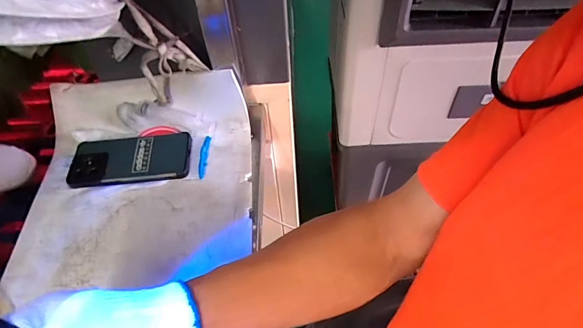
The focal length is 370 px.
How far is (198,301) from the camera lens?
0.981ft

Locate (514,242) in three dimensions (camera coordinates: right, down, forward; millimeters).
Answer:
(137, 48, 231)

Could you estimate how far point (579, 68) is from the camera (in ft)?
0.74

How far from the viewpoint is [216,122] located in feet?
1.89

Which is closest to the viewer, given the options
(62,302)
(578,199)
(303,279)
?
(578,199)

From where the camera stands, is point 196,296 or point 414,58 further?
point 414,58

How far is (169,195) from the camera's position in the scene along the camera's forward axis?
0.51 meters

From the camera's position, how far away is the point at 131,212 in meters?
0.49

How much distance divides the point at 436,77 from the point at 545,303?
0.59m

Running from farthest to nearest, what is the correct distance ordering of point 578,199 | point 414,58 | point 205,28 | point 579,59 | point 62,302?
point 205,28 → point 414,58 → point 62,302 → point 579,59 → point 578,199

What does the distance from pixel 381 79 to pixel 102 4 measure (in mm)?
514

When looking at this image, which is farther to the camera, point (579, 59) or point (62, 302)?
point (62, 302)

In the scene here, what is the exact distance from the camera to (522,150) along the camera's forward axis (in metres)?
0.25

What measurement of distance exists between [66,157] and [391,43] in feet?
1.81

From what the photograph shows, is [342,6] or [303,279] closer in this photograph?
[303,279]

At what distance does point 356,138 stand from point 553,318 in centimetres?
66.3

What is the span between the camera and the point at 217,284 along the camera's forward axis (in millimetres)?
316

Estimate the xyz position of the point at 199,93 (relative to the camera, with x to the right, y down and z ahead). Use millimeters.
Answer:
(-141, -108, 574)

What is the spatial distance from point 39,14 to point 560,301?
0.40 metres

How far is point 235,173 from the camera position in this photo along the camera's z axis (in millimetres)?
538

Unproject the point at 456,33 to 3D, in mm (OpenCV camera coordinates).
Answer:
(278, -220, 634)

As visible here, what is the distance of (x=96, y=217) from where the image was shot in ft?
1.62

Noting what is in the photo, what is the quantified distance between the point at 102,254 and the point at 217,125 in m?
0.24
